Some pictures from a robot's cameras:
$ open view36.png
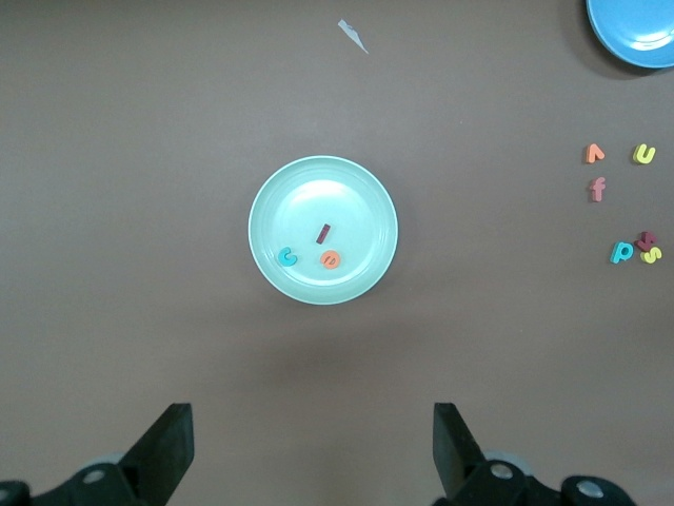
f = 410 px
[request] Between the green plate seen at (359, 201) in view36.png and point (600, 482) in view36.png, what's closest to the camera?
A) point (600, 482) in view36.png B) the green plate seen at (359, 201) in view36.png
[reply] A
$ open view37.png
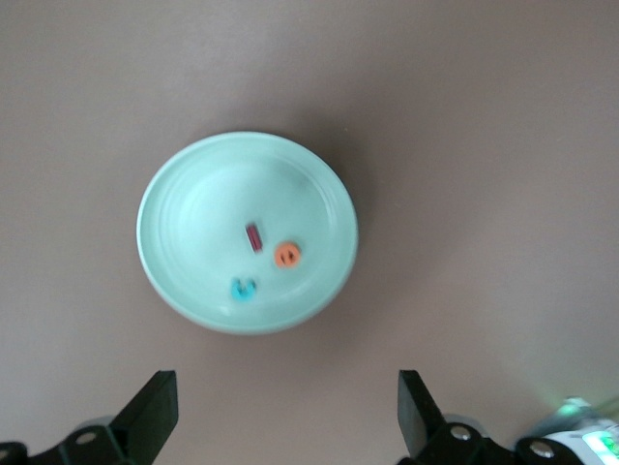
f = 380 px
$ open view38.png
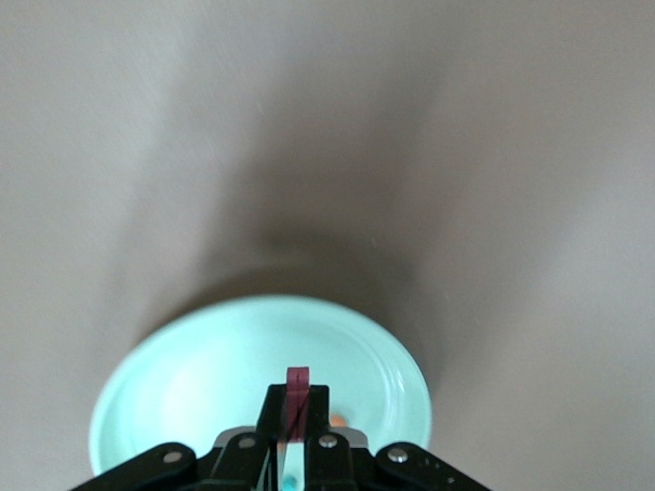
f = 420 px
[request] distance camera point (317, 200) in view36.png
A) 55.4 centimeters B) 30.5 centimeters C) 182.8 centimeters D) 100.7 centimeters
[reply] A
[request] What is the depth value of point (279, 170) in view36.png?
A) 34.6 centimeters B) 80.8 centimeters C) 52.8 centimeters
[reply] C
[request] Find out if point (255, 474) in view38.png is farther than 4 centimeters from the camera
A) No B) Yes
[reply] B
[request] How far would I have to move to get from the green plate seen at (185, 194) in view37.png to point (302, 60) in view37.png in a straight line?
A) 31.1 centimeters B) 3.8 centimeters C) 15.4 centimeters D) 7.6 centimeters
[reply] C
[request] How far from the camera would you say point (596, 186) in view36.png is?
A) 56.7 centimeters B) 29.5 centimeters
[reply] A
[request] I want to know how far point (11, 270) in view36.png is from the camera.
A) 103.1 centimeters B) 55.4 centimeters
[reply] B
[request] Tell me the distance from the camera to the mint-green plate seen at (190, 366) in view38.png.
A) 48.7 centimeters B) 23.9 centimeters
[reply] B
